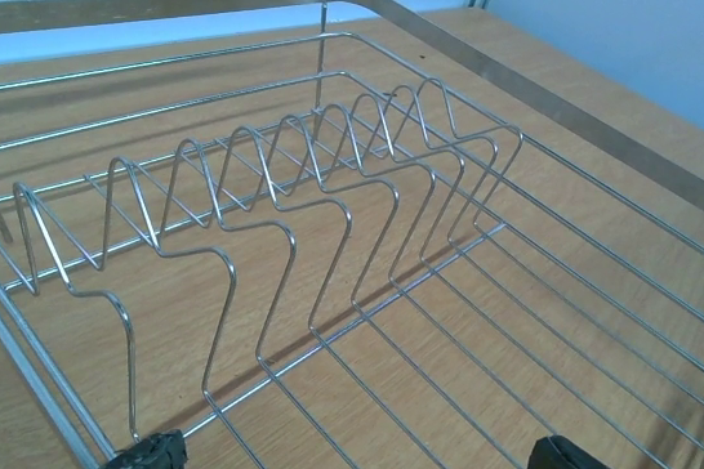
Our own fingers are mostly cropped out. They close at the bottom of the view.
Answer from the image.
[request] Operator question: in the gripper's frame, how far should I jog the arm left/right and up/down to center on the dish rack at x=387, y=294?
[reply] 17 mm to the right; 72 mm down
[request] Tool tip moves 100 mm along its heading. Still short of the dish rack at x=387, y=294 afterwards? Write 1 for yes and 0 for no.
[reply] 1
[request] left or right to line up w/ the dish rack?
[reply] right
